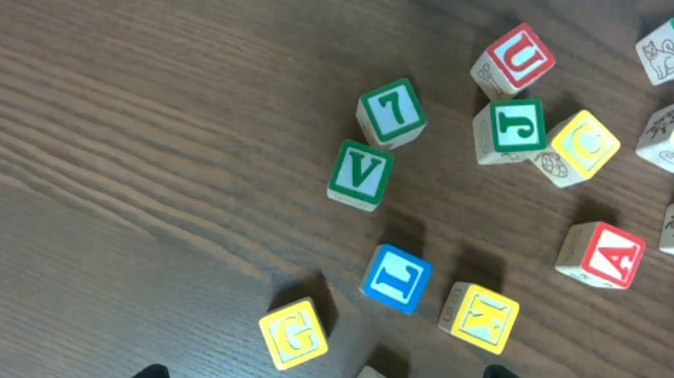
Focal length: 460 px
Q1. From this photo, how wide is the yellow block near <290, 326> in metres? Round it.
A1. 0.03

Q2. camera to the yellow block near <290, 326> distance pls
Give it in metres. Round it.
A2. 0.25

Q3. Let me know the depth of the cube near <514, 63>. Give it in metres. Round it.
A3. 0.26

